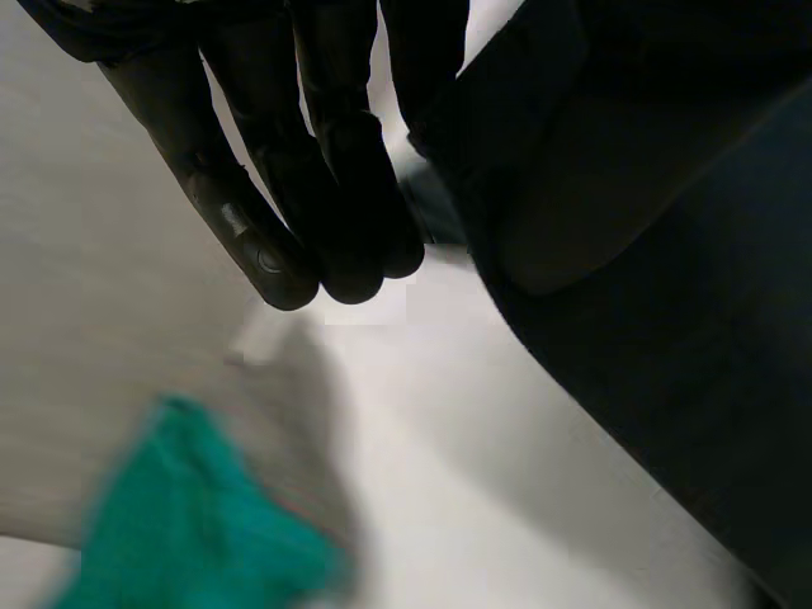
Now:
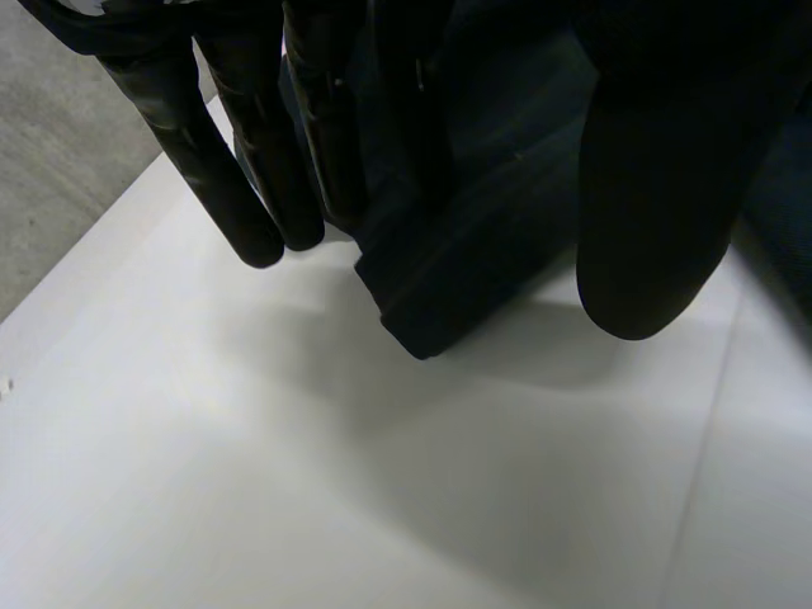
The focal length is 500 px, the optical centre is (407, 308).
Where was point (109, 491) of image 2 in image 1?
[409, 355]
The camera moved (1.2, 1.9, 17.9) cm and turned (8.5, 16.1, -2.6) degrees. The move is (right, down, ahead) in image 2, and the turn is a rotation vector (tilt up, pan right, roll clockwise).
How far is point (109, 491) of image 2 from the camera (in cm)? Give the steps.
Same point in image 1: (409, 355)
Lens distortion: small
Without the rotation = (409, 355) rotated by (-8.5, -16.1, 2.6) degrees = (259, 432)
Disparity in x = 259 - 109 = 150 px
Pixels from centre = 259 - 407 = -148 px
Depth = (focal length · move right - pixels from centre · move ahead) / disparity = (500 · 1.2 - (-148) · 17.9) / 150 = (600 - (-2649.2)) / 150 = 3249.2 / 150 = 21.7 cm
